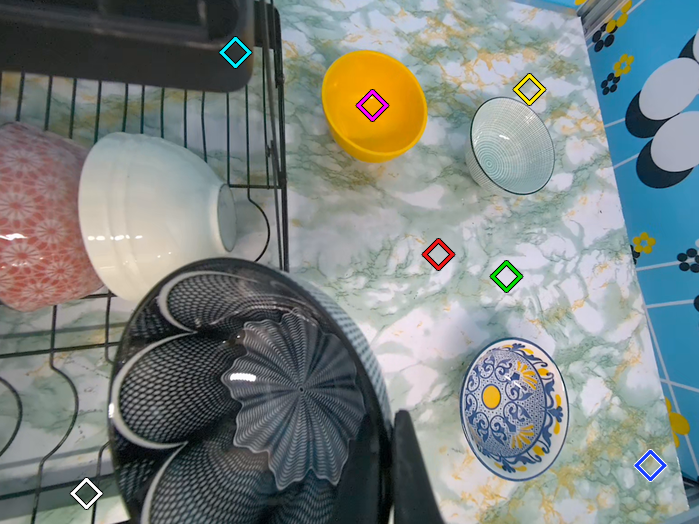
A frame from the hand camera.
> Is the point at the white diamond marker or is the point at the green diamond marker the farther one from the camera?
the point at the green diamond marker
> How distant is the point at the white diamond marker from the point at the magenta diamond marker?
42.7 cm
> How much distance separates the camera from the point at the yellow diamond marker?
43.8 cm
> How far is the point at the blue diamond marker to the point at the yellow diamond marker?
51.1 cm
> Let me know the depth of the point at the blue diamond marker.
37.0 cm
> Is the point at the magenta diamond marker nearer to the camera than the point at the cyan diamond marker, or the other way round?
the point at the cyan diamond marker
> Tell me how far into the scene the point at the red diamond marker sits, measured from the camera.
36.3 cm
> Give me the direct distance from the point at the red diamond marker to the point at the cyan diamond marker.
31.2 cm
